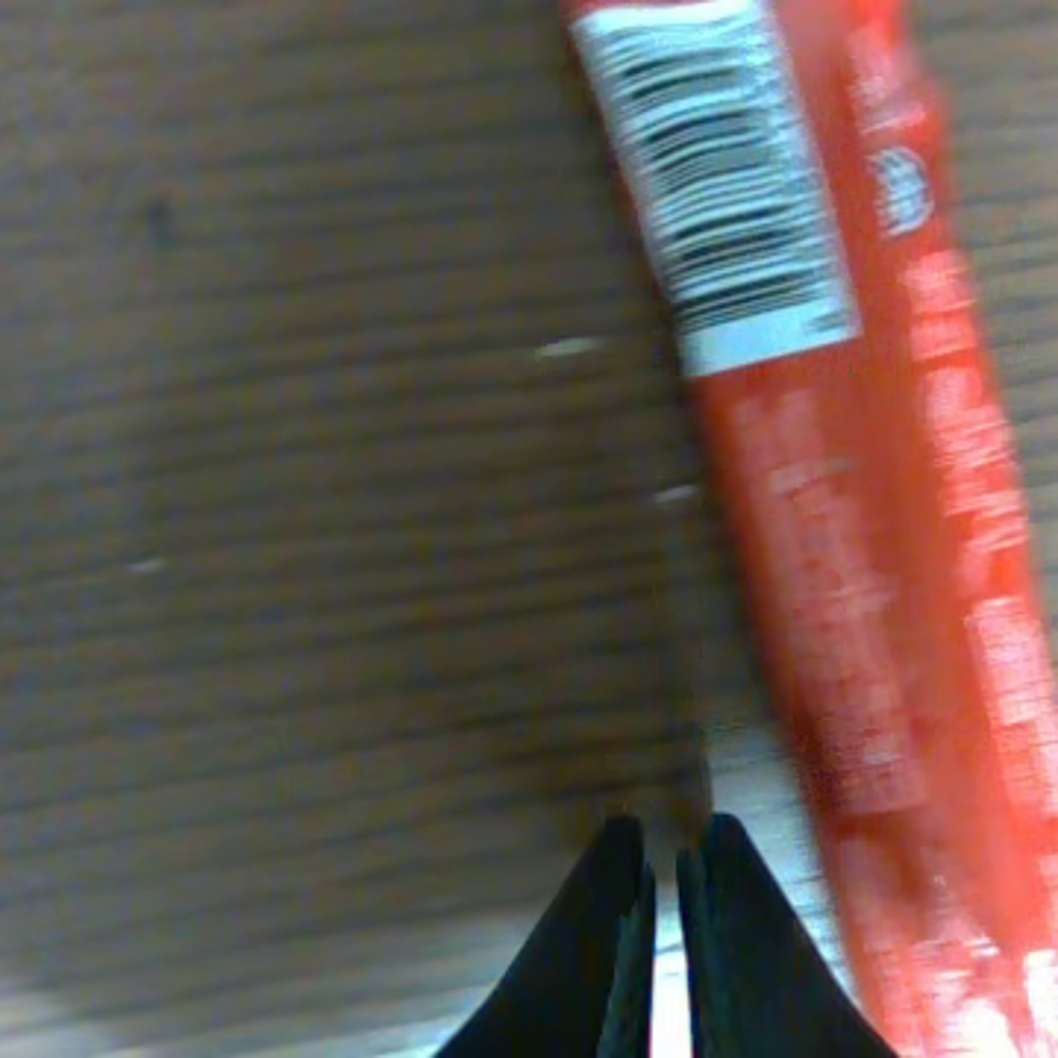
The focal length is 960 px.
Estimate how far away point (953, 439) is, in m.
0.080
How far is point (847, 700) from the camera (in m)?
0.084
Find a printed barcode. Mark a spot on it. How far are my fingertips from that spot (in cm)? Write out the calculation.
Where the fingertips would meet: pixel (648, 867), depth ≈ 9.5 cm
Printed barcode: pixel (689, 63), depth ≈ 7.7 cm
Forward = object depth - fingertip depth = 7.7 - 9.5 = -1.8 cm
Right of the fingertips ≈ 0.4 cm
Down from the fingertips ≈ -7.2 cm
Distance = sqrt(forward^2 + right^2 + down^2) = sqrt((-1.8)^2 + 0.4^2 + (-7.2)^2) = 7.4 cm
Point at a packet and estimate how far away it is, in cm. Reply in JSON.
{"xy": [765, 98], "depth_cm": 7.7}
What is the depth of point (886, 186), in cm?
7.8
